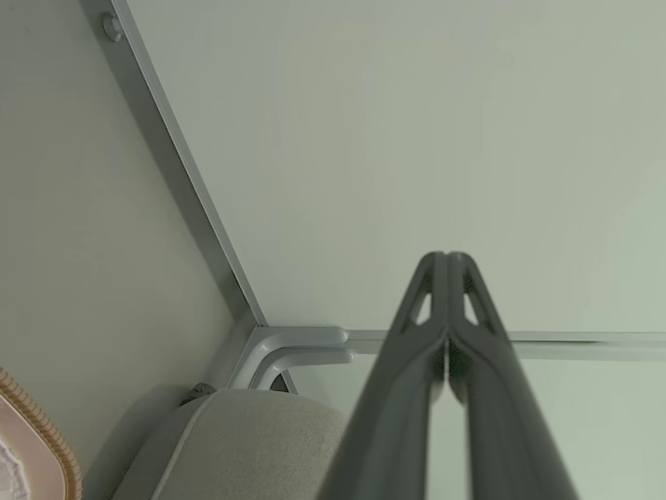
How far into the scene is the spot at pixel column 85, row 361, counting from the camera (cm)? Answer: 64.7 cm or so.
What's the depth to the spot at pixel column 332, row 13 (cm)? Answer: I'd say 53.0 cm.
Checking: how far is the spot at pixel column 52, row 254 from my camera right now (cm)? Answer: 60.6 cm or so.
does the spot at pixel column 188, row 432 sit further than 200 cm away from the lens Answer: no
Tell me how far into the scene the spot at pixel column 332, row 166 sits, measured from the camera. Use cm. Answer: Somewhere near 66.5 cm.
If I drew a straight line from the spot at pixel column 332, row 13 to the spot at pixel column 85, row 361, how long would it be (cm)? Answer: About 53.0 cm, straight-line.
